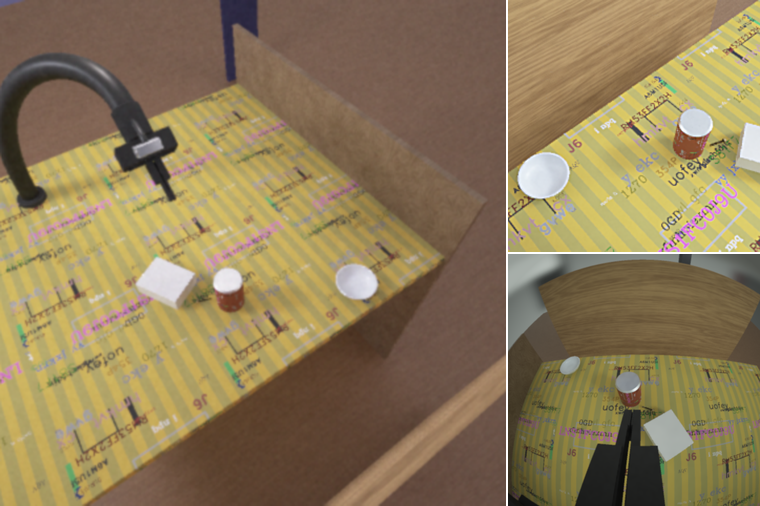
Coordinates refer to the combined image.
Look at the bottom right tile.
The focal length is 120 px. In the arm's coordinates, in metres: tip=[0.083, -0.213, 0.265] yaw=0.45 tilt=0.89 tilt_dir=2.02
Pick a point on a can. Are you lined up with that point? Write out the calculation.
Can: pixel (629, 389)
Spot straight below the gripper: (640, 443)
Gap right in the image ≈ -0.027 m
Gap up in the image ≈ 0.133 m
Image right, in the arm's axes = (cos(yaw), sin(yaw)) = (cos(0.45), sin(0.45)) = (0.900, 0.435)
Image up, in the arm's axes = (-sin(yaw), cos(yaw)) = (-0.435, 0.900)
Move = gap right × image right + gap up × image up = -0.027 × (0.900, 0.435) + 0.133 × (-0.435, 0.900) = (-0.082, 0.108) m
Target = tip + move = (0.083, -0.213) + (-0.082, 0.108) = (0.001, -0.105) m
Length of the move = √((-0.082)² + 0.108²) = 0.136 m
Lined up (within 0.02 m)? 0.136 ≥ 0.02, so no
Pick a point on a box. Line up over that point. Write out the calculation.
Box: pixel (668, 435)
Spot straight below the gripper: (640, 443)
Gap right in the image ≈ 0.082 m
Gap up in the image ≈ 0.018 m
Image right, in the arm's axes = (cos(yaw), sin(yaw)) = (cos(0.45), sin(0.45)) = (0.900, 0.435)
Image up, in the arm's axes = (-sin(yaw), cos(yaw)) = (-0.435, 0.900)
Move = gap right × image right + gap up × image up = 0.082 × (0.900, 0.435) + 0.018 × (-0.435, 0.900) = (0.066, 0.052) m
Target = tip + move = (0.083, -0.213) + (0.066, 0.052) = (0.149, -0.161) m
Length of the move = √(0.066² + 0.052²) = 0.084 m
Lined up before moving (within 0.02 m)? 0.084 ≥ 0.02, so no
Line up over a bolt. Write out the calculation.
Bolt: pixel (650, 409)
Spot straight below the gripper: (640, 443)
Gap right in the image ≈ 0.035 m
Gap up in the image ≈ 0.114 m
Image right, in the arm's axes = (cos(yaw), sin(yaw)) = (cos(0.45), sin(0.45)) = (0.900, 0.435)
Image up, in the arm's axes = (-sin(yaw), cos(yaw)) = (-0.435, 0.900)
Move = gap right × image right + gap up × image up = 0.035 × (0.900, 0.435) + 0.114 × (-0.435, 0.900) = (-0.018, 0.118) m
Target = tip + move = (0.083, -0.213) + (-0.018, 0.118) = (0.065, -0.095) m
Length of the move = √((-0.018)² + 0.118²) = 0.119 m
Lined up before moving (within 0.02 m)? 0.119 ≥ 0.02, so no
